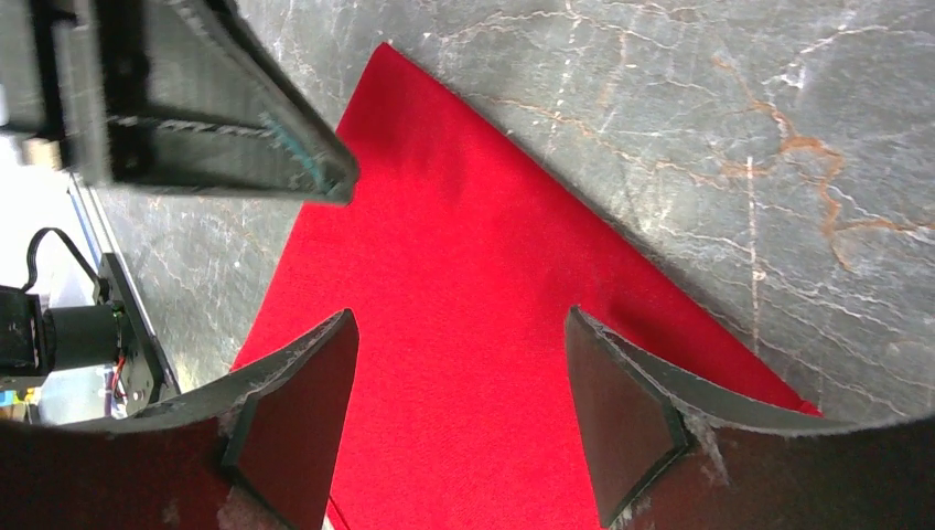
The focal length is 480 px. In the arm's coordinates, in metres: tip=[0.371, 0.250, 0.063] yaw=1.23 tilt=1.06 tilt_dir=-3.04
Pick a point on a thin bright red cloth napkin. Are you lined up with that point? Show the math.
Thin bright red cloth napkin: at (462, 253)
Where the gripper would land if lowered straight down: (537, 310)
Offset right in the picture ≈ -0.038 m
Offset up in the picture ≈ 0.024 m
Picture right, in the arm's axes = (cos(yaw), sin(yaw)) = (cos(1.23), sin(1.23)) = (0.334, 0.942)
Picture up, in the arm's axes = (-sin(yaw), cos(yaw)) = (-0.942, 0.334)
Move = offset right * picture right + offset up * picture up = -0.038 * (0.334, 0.942) + 0.024 * (-0.942, 0.334) = (-0.035, -0.028) m
Goal = tip + move = (0.371, 0.250) + (-0.035, -0.028) = (0.336, 0.222) m
Distance to move = sqrt((-0.035)^2 + (-0.028)^2) = 0.045 m
Lined up (within 0.02 m)? 0.045 >= 0.02, so no
